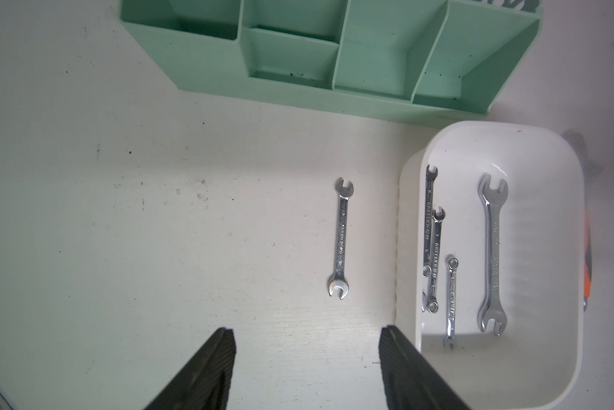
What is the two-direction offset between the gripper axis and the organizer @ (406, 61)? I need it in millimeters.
right: 102, up: 104
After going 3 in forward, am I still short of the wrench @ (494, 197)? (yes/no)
Yes.
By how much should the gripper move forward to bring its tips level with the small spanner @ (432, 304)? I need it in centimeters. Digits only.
12.9
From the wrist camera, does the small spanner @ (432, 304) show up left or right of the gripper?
right
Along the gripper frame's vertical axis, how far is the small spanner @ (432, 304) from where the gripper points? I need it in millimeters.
down: 129
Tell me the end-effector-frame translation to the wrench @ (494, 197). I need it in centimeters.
right: 22.1, down: 3.0, forward: 19.0
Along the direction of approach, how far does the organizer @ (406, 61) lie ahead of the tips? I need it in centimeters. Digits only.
22.2
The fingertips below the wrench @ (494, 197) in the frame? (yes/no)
Yes.
